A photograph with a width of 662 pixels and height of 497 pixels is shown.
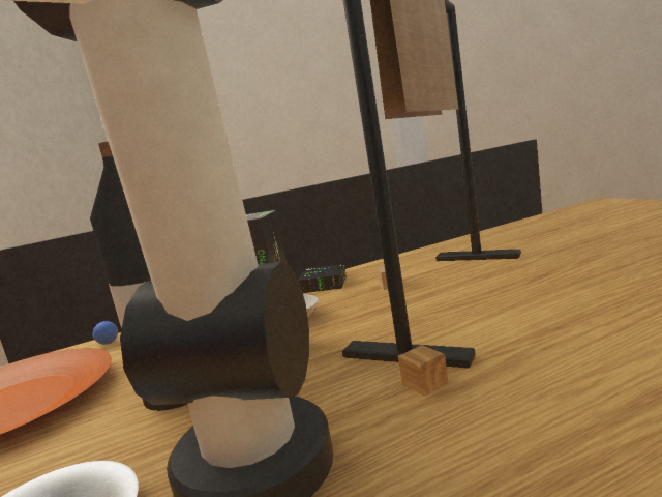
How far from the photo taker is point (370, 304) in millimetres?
761

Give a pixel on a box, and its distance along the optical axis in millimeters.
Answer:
(323, 279), 877 millimeters

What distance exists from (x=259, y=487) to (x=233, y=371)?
89 mm

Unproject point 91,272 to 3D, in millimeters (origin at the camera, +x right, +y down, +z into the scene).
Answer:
(-530, 54, 1013)

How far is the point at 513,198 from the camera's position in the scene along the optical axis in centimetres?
143.6

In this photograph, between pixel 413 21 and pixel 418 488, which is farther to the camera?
pixel 413 21

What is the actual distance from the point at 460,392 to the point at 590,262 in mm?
453

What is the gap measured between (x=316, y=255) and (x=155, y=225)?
90.1 centimetres

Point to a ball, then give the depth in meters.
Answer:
(104, 332), 0.782 meters

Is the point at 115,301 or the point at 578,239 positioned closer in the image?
the point at 115,301

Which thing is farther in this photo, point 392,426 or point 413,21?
point 413,21

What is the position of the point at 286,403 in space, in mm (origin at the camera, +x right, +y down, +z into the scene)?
(-38, 129, 383)

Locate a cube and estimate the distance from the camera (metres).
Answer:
[423, 370], 0.465 metres

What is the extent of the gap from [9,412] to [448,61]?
0.810 m

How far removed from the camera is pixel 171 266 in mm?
319

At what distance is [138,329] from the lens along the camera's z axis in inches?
13.30

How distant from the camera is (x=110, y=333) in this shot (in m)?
0.786

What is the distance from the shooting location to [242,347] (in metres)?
0.317

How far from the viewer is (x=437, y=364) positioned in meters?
0.474

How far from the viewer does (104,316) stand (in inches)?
40.75
